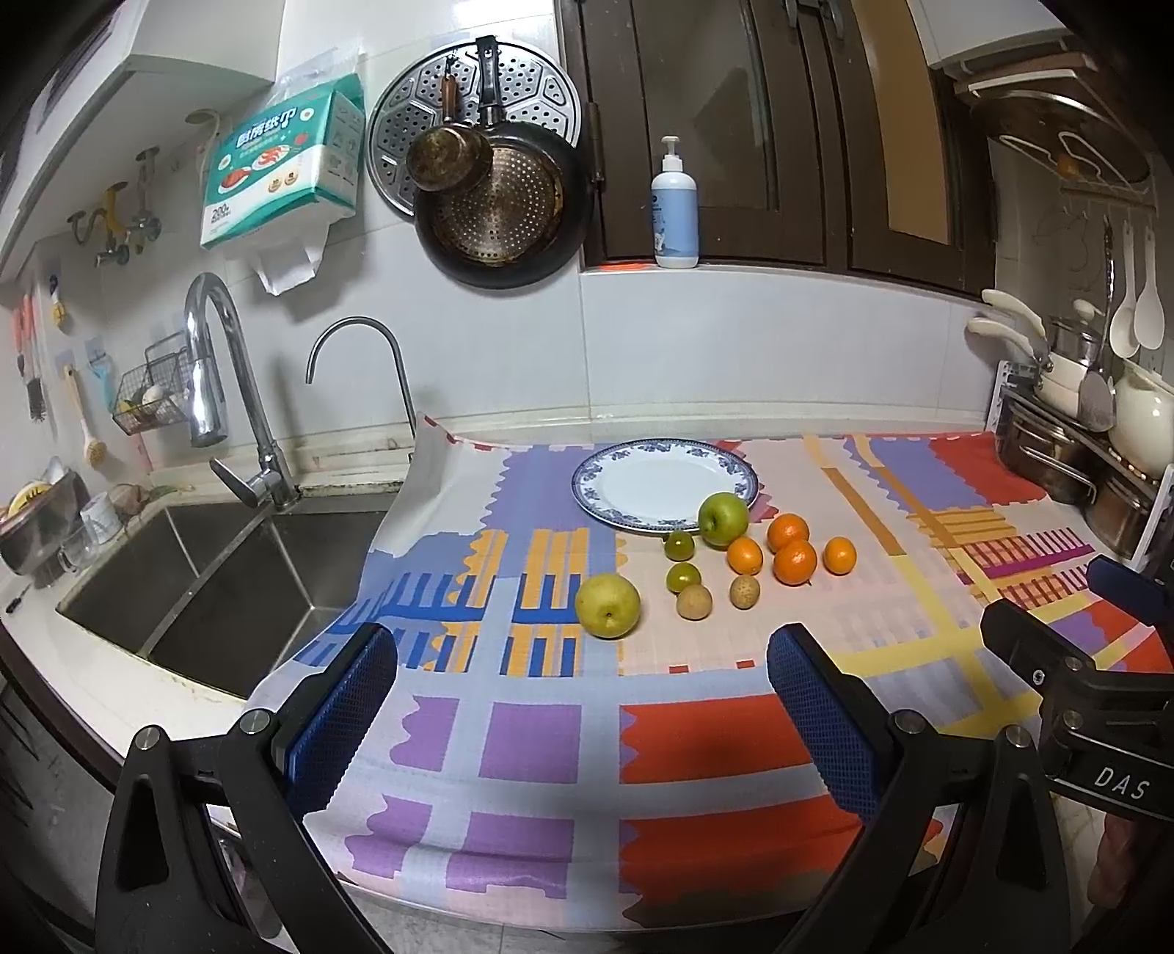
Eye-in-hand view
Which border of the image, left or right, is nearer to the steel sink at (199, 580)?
Left
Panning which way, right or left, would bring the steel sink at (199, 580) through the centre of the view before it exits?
Left
